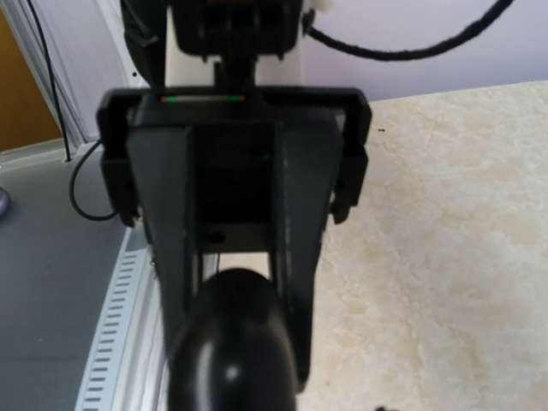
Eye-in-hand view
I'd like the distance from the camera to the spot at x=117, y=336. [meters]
approx. 0.428 m
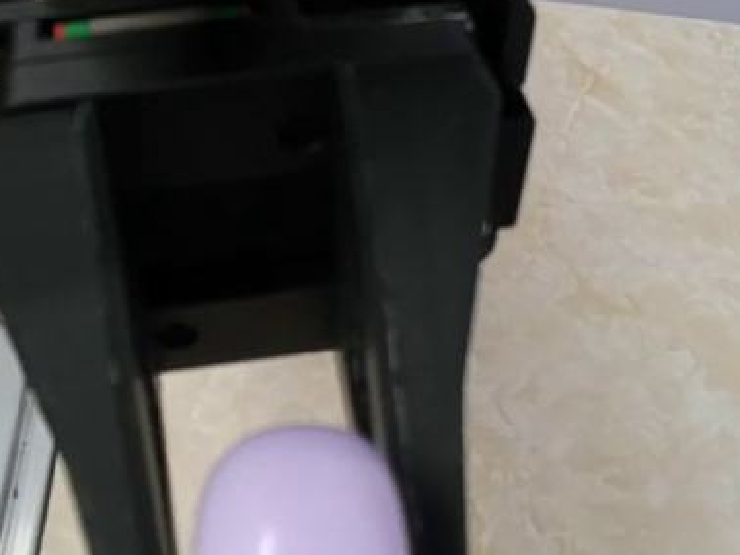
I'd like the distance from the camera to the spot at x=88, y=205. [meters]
approx. 0.121 m
